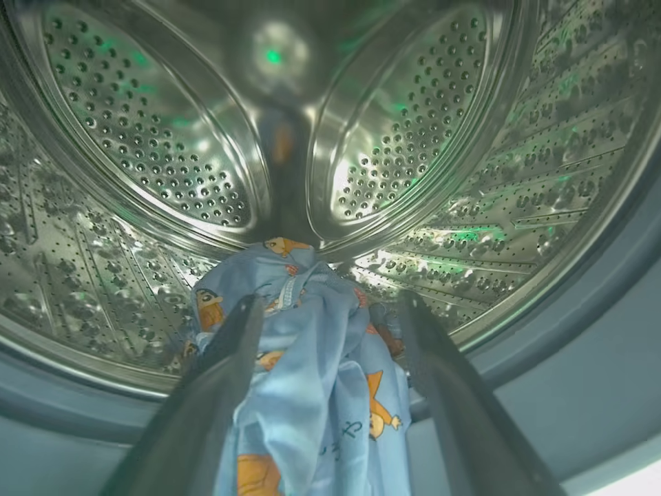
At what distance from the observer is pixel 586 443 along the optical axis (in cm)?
13.2

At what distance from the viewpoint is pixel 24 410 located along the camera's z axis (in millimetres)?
152

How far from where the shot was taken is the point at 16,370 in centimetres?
15.7

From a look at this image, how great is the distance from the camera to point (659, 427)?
0.363 feet

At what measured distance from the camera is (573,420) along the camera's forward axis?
14.0cm

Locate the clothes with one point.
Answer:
(312, 344)

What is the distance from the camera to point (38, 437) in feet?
0.488

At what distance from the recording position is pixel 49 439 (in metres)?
0.152

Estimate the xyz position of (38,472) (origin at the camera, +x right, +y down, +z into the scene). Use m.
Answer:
(-0.123, 0.095, 0.138)

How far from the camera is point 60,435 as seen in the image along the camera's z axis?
0.516 feet
